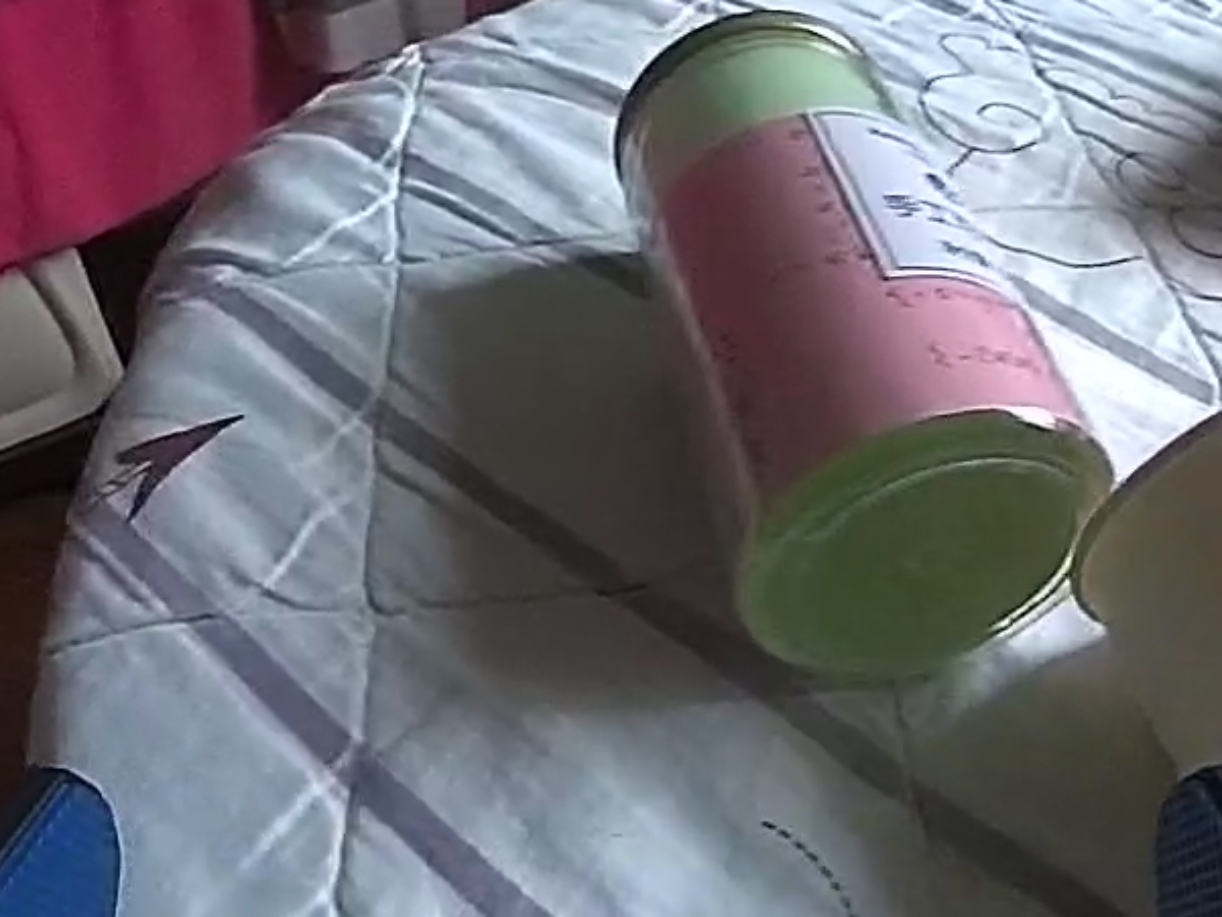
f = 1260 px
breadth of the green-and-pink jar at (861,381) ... 2.3 inches
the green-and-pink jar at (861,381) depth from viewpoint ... 7.4 inches
